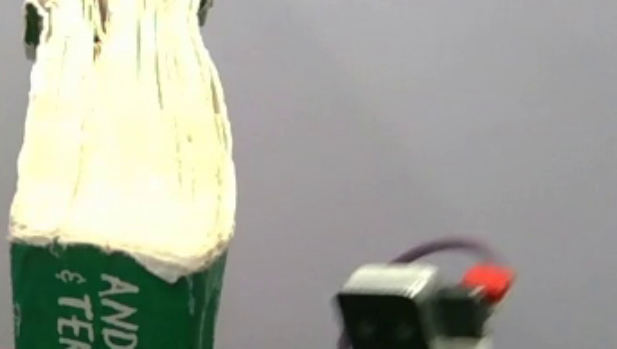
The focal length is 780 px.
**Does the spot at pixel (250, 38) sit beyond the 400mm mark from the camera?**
yes

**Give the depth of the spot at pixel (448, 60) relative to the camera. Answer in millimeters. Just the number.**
761

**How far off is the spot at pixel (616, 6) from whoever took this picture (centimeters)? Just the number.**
73.2

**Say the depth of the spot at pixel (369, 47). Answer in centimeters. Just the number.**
77.7

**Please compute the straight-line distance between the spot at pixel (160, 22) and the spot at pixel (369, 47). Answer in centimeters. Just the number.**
69.5

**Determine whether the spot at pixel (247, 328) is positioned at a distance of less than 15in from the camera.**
no

